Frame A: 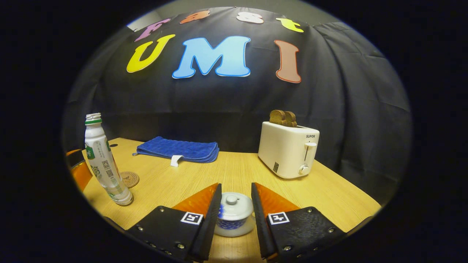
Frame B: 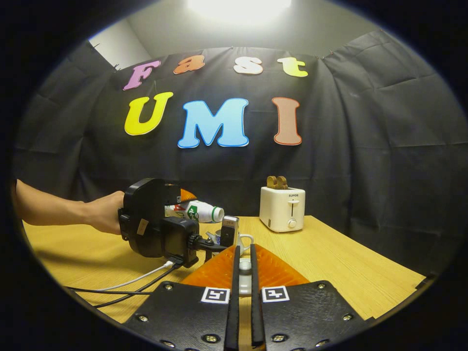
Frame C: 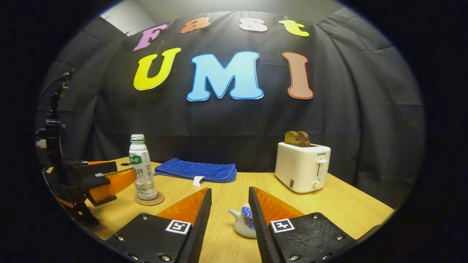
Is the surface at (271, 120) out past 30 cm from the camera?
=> yep
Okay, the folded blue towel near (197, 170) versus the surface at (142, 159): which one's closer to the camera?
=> the surface at (142, 159)
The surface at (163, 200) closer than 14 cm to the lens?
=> nope
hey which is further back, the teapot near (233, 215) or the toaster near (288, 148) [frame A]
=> the toaster
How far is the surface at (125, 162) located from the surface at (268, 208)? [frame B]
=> 80.5 cm
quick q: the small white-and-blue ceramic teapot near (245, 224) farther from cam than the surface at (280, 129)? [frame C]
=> nope
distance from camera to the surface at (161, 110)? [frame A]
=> 45.9 cm
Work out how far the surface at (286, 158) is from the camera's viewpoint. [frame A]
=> 27.4 cm
